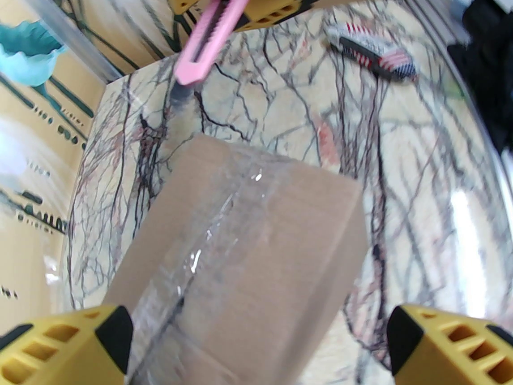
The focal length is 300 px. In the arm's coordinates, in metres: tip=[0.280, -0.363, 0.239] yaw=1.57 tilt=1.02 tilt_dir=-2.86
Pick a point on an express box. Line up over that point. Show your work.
Express box: pixel (251, 235)
Spot straight below the gripper: (296, 316)
Offset right in the picture ≈ -0.023 m
Offset up in the picture ≈ 0.048 m
Picture right, in the arm's axes = (cos(yaw), sin(yaw)) = (cos(1.57), sin(1.57)) = (0.001, 1.000)
Picture up, in the arm's axes = (-sin(yaw), cos(yaw)) = (-1.000, 0.001)
Move = offset right * picture right + offset up * picture up = -0.023 * (0.001, 1.000) + 0.048 * (-1.000, 0.001) = (-0.048, -0.023) m
Goal = tip + move = (0.280, -0.363) + (-0.048, -0.023) = (0.232, -0.386) m
Length of the move = sqrt((-0.048)^2 + (-0.023)^2) = 0.053 m
Already lined up (within 0.02 m)? 0.053 >= 0.02, so no
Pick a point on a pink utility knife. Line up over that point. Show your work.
Pink utility knife: pixel (203, 42)
Spot straight below the gripper: (296, 316)
Offset right in the picture ≈ -0.033 m
Offset up in the picture ≈ 0.162 m
Picture right, in the arm's axes = (cos(yaw), sin(yaw)) = (cos(1.57), sin(1.57)) = (0.001, 1.000)
Picture up, in the arm's axes = (-sin(yaw), cos(yaw)) = (-1.000, 0.001)
Move = offset right * picture right + offset up * picture up = -0.033 * (0.001, 1.000) + 0.162 * (-1.000, 0.001) = (-0.162, -0.033) m
Goal = tip + move = (0.280, -0.363) + (-0.162, -0.033) = (0.118, -0.396) m
Length of the move = sqrt((-0.162)^2 + (-0.033)^2) = 0.165 m
Already lined up (within 0.02 m)? 0.165 >= 0.02, so no
